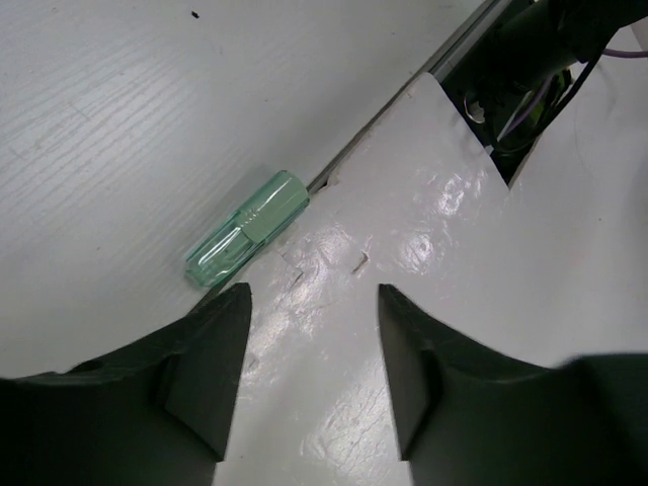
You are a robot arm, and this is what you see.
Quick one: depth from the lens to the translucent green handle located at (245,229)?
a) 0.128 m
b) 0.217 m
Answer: b
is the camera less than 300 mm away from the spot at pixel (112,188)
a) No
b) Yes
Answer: b
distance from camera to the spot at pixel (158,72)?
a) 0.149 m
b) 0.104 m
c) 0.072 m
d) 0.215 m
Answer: d
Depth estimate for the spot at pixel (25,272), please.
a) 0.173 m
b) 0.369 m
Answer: a
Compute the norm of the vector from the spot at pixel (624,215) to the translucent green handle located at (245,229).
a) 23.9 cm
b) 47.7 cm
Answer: b
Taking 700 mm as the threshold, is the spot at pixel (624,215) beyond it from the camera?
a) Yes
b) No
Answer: b
